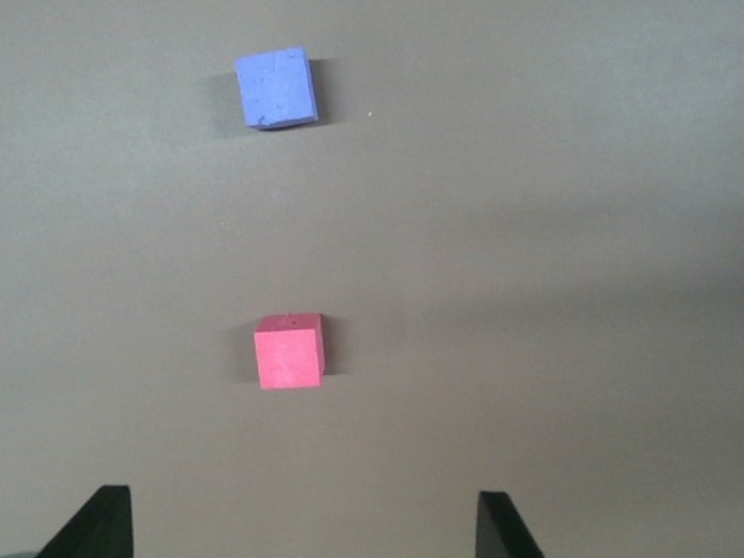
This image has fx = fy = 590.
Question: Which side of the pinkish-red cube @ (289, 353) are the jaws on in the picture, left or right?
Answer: right

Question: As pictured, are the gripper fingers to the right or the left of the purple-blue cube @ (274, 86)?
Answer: right

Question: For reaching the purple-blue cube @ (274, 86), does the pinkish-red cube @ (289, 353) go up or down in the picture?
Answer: up

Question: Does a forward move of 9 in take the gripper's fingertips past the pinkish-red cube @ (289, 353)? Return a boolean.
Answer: false

